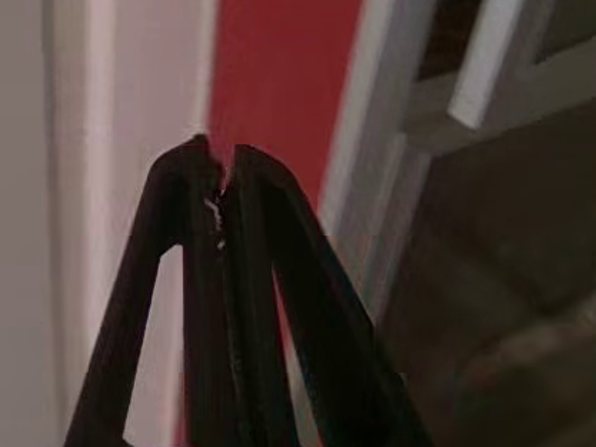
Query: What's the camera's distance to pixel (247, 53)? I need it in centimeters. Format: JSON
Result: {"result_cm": 71.9}
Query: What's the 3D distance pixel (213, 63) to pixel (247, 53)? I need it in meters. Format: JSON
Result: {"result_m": 0.037}
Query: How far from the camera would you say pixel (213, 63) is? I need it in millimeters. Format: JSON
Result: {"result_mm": 742}
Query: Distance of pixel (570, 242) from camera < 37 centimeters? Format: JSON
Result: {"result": false}
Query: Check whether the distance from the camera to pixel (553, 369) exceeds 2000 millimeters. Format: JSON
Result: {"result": false}
